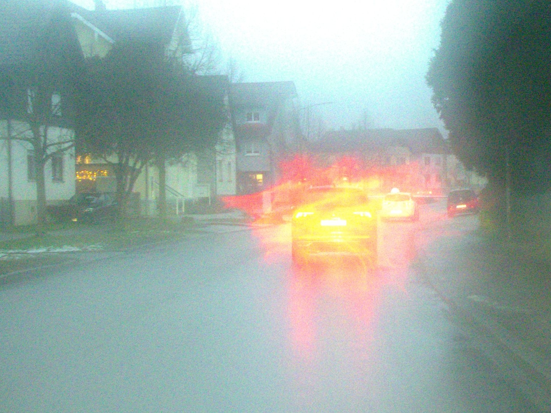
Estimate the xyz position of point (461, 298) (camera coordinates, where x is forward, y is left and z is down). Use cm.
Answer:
(1624, -243, 120)

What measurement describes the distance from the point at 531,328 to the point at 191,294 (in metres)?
6.59

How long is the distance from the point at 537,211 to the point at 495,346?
650 inches

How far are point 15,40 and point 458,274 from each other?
780 inches

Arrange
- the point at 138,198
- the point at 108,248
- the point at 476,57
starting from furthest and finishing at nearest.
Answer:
the point at 138,198 > the point at 108,248 > the point at 476,57

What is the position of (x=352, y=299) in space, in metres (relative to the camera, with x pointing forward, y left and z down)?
(25.12, -1.56, 1.85)

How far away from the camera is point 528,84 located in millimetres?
21764

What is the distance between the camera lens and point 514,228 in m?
34.3

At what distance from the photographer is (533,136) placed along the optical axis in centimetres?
2434

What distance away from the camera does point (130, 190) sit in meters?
63.7

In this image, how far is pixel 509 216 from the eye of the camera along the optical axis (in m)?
34.9

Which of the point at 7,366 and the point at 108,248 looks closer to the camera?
the point at 7,366

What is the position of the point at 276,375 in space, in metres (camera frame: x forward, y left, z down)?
(10.00, -0.01, 1.34)

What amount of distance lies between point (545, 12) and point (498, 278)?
5018 millimetres

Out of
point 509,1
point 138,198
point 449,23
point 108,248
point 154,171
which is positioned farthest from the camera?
point 154,171

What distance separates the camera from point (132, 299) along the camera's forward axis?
17396 mm

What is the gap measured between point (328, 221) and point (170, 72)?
2929cm

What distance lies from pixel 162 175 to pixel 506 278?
183 ft

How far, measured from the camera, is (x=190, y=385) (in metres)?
9.45

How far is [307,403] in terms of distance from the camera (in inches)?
338

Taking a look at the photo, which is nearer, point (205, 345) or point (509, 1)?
point (205, 345)

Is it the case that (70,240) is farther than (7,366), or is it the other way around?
(70,240)

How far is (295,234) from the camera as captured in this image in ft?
82.5
